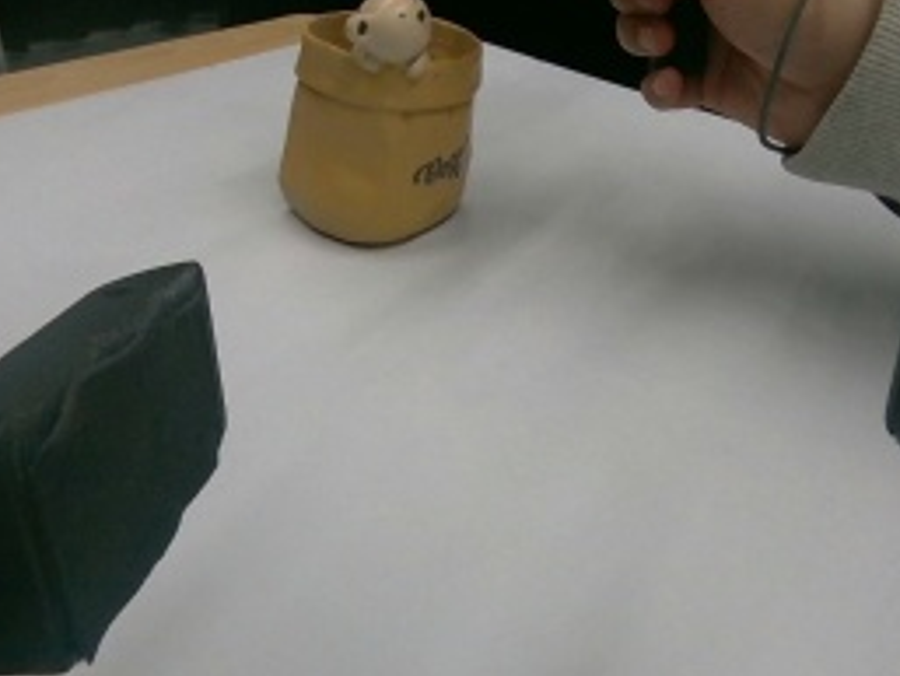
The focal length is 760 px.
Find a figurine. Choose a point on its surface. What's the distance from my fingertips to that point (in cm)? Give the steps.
Where the fingertips would meet: pixel (572, 339), depth: about 11.2 cm
Figurine: pixel (390, 22), depth: about 26.6 cm
Forward = object depth - fingertip depth = 26.6 - 11.2 = 15.4 cm
Right of the fingertips: about -5.0 cm
Down from the fingertips: about -10.9 cm
Distance = sqrt(forward^2 + right^2 + down^2) = sqrt(15.4^2 + (-5.0)^2 + (-10.9)^2) = 19.5 cm
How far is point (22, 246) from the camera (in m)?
0.29
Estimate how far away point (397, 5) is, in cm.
26.8
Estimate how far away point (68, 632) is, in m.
0.06
